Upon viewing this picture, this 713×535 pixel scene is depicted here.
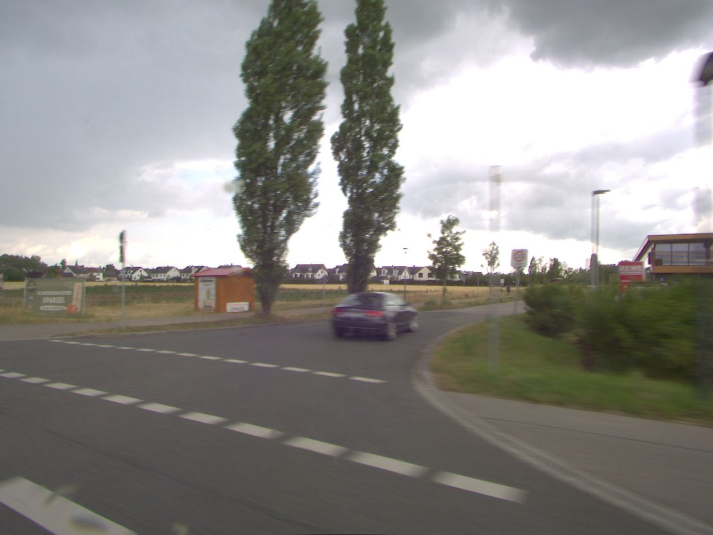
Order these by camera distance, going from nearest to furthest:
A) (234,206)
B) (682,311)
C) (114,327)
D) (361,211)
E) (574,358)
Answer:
(682,311) < (574,358) < (114,327) < (234,206) < (361,211)

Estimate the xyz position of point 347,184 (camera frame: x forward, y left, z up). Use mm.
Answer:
(23936, 511, 4340)

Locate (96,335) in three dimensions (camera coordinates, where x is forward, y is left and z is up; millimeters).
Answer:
(13035, 7961, -1996)

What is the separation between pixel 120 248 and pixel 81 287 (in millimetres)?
8522

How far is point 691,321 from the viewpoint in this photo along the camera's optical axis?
366 inches

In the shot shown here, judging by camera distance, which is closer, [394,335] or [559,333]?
[394,335]

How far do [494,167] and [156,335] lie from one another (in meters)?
11.1

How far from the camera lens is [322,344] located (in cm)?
1190

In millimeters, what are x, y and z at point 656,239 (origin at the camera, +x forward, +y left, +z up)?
(58852, -39031, 3501)

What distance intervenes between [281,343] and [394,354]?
3.17 m

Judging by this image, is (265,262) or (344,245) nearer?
(265,262)

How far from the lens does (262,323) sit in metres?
17.3

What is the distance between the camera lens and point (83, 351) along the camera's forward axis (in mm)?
9623

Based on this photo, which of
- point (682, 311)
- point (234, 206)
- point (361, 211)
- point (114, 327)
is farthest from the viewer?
point (361, 211)

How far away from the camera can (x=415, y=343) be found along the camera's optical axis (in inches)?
502

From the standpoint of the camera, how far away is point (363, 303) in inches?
526

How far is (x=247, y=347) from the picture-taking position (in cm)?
1076

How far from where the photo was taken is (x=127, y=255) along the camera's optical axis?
47.7ft

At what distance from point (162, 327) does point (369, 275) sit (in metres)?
11.9

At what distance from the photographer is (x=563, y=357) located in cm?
1140

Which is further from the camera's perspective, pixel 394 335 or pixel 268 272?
pixel 268 272

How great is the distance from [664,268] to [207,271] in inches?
2360

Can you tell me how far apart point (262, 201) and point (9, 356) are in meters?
10.2
